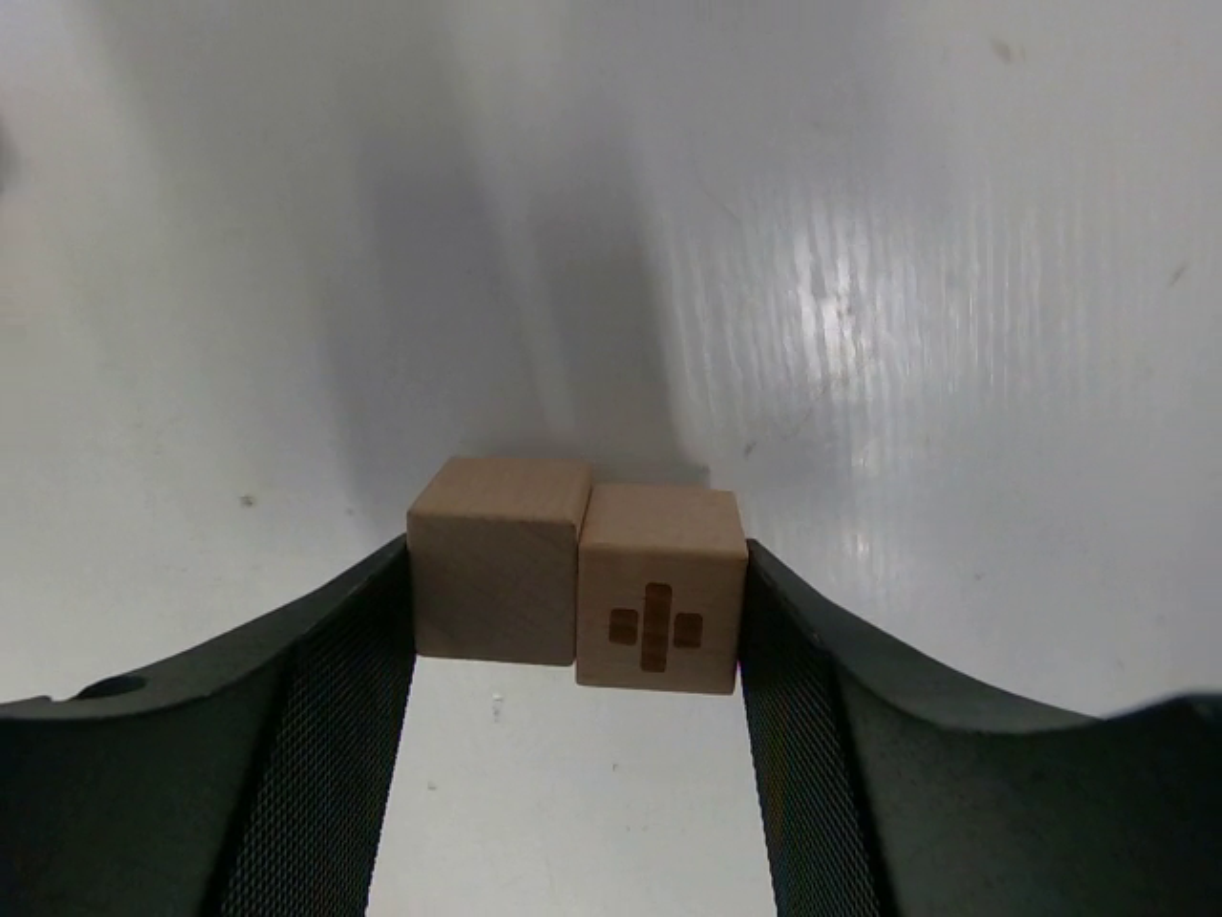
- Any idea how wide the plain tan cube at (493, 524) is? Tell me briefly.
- Around 3.0 centimetres across.
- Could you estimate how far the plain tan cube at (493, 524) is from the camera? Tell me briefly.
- 13.0 centimetres, roughly.
